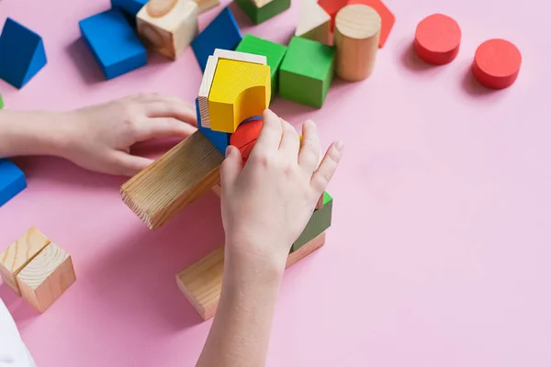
### Guess the length of the blue block at (113, 43).
A: 28 mm
B: 15 mm
C: 52 mm
D: 95 mm
C

### Estimate the camera's range to the wooden plank at (173, 181).
A: 1588 mm
B: 348 mm
C: 744 mm
C

### Looking at the picture, what's the actual width of the wooden cylinder?
A: 32 mm
B: 57 mm
A

